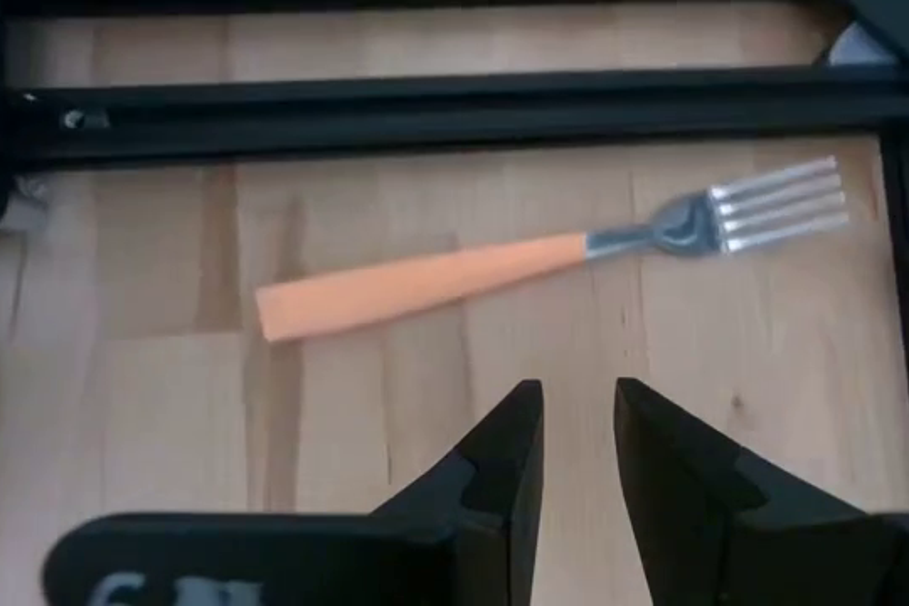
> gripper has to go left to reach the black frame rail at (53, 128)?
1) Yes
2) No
1
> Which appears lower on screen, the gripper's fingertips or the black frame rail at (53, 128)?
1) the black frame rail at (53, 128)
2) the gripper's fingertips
2
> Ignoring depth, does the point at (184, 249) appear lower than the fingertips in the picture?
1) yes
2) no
2
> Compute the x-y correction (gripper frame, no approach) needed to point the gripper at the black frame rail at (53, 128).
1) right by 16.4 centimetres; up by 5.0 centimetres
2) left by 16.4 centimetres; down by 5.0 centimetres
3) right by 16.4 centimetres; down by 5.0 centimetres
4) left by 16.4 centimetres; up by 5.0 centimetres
4
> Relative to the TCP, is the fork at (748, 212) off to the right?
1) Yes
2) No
1
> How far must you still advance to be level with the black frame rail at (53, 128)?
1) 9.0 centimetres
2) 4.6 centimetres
1
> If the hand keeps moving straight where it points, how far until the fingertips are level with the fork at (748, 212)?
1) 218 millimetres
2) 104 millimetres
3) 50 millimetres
2
